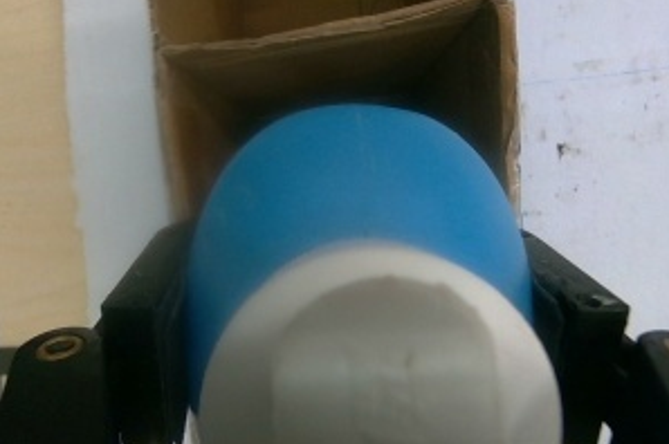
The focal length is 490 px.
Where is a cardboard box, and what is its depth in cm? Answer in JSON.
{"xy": [250, 59], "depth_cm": 15.0}
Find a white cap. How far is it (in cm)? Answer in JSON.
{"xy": [380, 386], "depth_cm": 5.5}
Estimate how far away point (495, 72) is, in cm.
13.4
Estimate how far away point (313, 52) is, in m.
0.152
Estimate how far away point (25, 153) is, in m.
0.343
